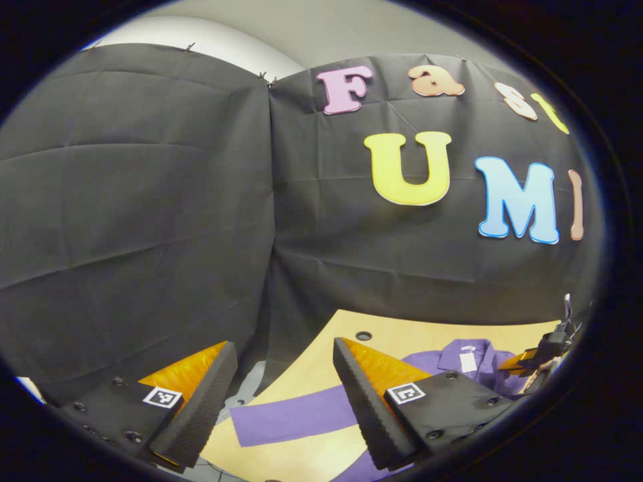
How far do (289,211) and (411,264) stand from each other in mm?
697

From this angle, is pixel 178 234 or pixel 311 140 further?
pixel 311 140

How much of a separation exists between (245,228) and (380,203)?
0.65 meters

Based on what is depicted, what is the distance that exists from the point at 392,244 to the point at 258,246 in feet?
2.19

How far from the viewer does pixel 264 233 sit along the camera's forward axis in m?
1.12

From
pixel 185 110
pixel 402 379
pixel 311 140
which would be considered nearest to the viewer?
pixel 402 379

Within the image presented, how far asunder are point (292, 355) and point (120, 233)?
120.5cm

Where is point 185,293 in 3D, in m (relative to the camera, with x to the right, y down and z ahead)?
(-0.525, 0.238, 0.682)

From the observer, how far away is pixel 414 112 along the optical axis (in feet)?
2.41

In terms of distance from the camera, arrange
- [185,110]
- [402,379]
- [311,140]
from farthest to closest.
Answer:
[311,140] → [185,110] → [402,379]

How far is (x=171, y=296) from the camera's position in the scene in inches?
24.59

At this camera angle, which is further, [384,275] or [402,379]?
[384,275]

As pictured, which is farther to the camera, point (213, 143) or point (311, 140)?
point (311, 140)

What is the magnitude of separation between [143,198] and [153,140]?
264mm

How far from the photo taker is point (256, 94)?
1024 millimetres

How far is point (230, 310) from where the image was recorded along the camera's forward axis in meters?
0.89

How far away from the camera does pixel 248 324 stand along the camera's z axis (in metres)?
1.00

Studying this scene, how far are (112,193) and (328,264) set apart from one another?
3.210 feet

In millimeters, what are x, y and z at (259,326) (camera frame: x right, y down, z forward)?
(-350, 579, 1125)

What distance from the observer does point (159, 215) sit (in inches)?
23.17

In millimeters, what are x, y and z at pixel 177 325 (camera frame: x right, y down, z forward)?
(-550, 388, 632)

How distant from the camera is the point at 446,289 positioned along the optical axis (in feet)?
2.45

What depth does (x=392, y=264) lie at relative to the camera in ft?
2.84
